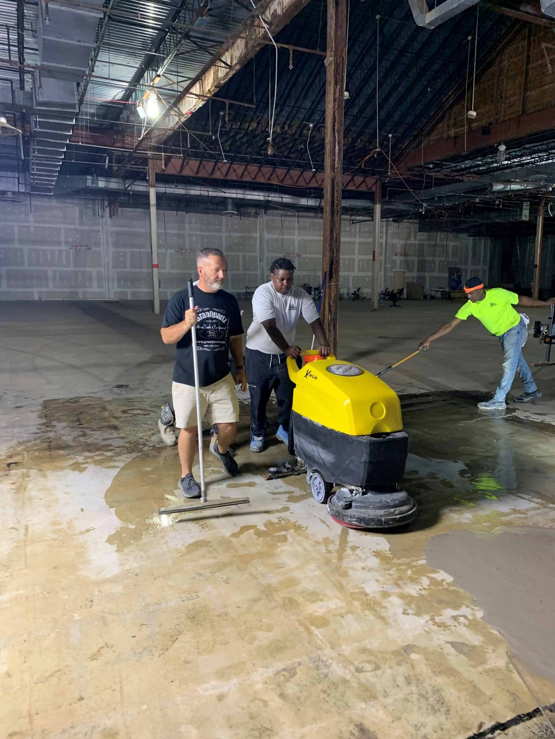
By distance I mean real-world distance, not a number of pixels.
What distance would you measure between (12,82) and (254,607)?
489 inches

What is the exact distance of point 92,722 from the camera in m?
1.46

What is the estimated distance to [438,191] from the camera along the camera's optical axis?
53.9 ft

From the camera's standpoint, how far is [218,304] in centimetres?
304

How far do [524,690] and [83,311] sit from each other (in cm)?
1527

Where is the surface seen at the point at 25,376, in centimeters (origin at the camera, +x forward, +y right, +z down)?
(628, -314, 9)

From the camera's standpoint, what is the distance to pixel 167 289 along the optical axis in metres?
20.6

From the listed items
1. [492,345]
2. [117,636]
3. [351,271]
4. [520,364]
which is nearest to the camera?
[117,636]

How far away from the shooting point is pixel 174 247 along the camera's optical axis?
20.5 metres

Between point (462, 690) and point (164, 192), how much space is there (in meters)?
17.8

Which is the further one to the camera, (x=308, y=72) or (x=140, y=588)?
(x=308, y=72)

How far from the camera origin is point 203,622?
1.89 meters

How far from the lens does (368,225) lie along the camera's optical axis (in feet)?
76.6

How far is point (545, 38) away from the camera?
11.7 meters

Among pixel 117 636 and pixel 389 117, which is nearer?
pixel 117 636

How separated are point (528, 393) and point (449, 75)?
12.0m

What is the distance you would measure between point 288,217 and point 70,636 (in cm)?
2141

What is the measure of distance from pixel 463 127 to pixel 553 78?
107 inches

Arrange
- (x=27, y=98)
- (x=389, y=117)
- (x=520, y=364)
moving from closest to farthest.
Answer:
(x=520, y=364) < (x=27, y=98) < (x=389, y=117)

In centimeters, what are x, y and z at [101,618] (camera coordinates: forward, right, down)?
(190, -66, 94)

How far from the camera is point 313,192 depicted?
1936 centimetres

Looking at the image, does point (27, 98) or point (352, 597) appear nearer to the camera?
point (352, 597)

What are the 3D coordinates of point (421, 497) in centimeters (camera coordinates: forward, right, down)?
(301, 86, 76)
